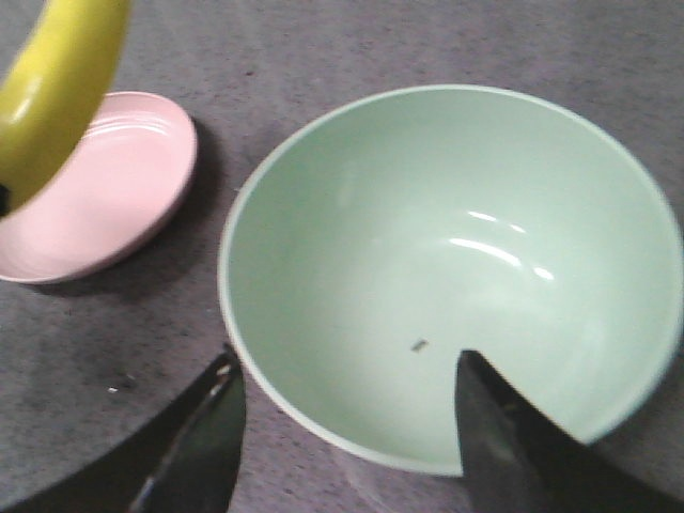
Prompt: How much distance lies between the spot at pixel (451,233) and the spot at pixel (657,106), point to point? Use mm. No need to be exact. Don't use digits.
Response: One hundred eighty-eight millimetres.

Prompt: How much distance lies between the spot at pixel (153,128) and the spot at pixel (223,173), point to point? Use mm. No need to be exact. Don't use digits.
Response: Ninety millimetres.

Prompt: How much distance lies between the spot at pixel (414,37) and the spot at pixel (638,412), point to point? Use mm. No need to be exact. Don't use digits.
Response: Three hundred fifty-four millimetres.

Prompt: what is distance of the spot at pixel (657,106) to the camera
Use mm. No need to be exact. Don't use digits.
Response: Three hundred seventy-three millimetres.

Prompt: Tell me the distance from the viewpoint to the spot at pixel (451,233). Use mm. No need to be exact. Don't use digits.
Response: Three hundred twenty millimetres.

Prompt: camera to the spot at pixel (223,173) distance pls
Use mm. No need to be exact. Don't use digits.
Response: Four hundred eighteen millimetres.

